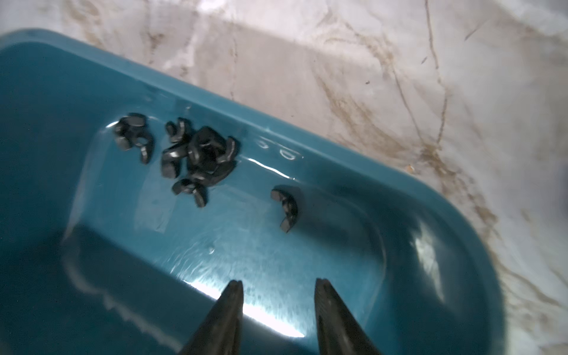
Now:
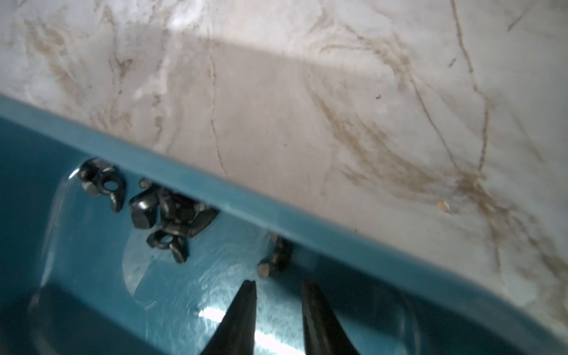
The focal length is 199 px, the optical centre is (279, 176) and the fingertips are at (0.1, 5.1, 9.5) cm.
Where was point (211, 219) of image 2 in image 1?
[229, 171]
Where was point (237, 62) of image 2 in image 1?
[256, 45]
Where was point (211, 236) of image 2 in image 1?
[227, 187]
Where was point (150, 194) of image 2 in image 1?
[180, 147]
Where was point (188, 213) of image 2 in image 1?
[211, 164]
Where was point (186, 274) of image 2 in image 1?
[204, 217]
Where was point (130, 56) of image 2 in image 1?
[161, 32]
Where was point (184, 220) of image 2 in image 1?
[208, 170]
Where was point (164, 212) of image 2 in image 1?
[193, 161]
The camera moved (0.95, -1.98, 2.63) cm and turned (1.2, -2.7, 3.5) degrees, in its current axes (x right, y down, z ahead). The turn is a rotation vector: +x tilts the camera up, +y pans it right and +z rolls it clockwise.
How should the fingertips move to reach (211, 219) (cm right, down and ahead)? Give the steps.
Match in image 1: (229, 171)
Lens distortion: small, but non-square pixels can throw off triangulation
Depth by eye ≈ 10.7 cm
Right of the camera = (x - centre x) · depth / focal length = (211 - 279) · 10.7 / 199 = -3.7 cm
Down from the camera = (y - centre y) · depth / focal length = (219 - 176) · 10.7 / 199 = 2.3 cm
From the fingertips = (right, down, depth) - fingertips = (-3.7, 2.3, 10.7) - (0.1, 5.1, 9.5) = (-3.8, -2.8, 1.2) cm
Between the fingers? no
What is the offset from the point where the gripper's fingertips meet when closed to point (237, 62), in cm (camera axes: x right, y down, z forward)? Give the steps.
Match in image 1: (256, 45)
Lens distortion: small
Corrected for the turn = (256, 45) rotated by (-1.2, 2.7, -3.5) degrees = (258, 53)
Parallax in x = 258 - 237 = 21 px
Pixels from centre = 258 - 279 = -21 px
Depth = (focal length · move right - pixels from centre · move ahead) / parallax = (199 · 0.95 - (-21) · 2.63) / 21 = (189.05 - (-55.23)) / 21 = 244.28 / 21 = 11.6 cm
Right of the camera ≈ -2.4 cm
Down from the camera ≈ -6.2 cm
From the fingertips = (right, down, depth) - fingertips = (-2.4, -6.2, 11.6) - (0.1, 5.1, 9.5) = (-2.5, -11.3, 2.1) cm
Between the fingers? no
